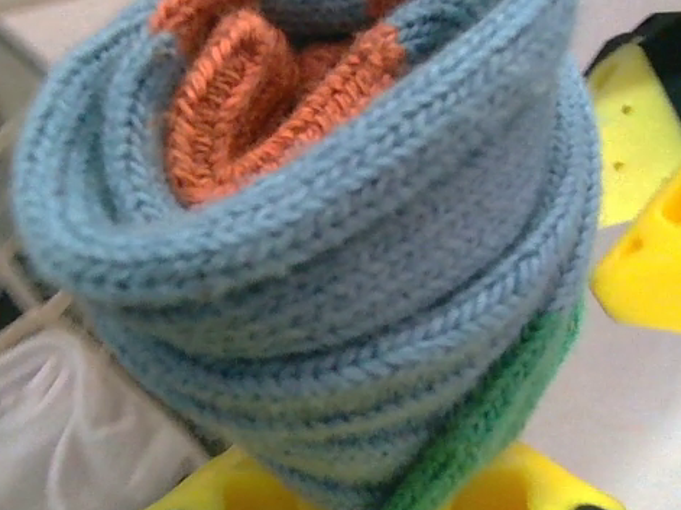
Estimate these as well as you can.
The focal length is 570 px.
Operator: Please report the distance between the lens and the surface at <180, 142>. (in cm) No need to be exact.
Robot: 6 centimeters
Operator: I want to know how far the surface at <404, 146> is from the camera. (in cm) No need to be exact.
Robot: 4 centimeters
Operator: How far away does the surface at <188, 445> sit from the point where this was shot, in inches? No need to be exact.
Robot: 8 inches
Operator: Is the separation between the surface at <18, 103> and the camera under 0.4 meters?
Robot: yes
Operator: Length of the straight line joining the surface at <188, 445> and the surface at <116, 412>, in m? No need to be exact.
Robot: 0.03 meters
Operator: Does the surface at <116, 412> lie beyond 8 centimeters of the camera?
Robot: yes
